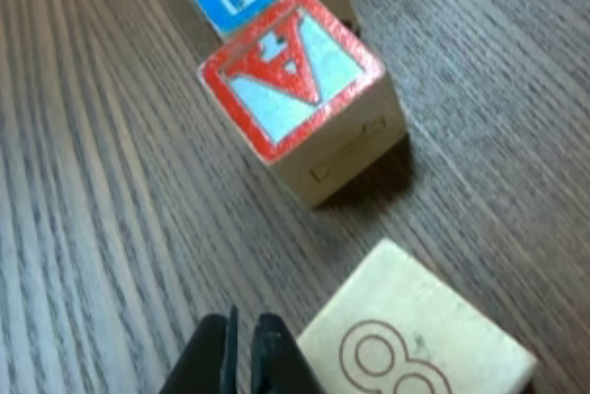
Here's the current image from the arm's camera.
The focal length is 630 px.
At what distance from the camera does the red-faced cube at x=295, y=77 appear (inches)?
4.9
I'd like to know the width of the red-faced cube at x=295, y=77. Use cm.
2.9
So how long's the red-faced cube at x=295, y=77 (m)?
0.040
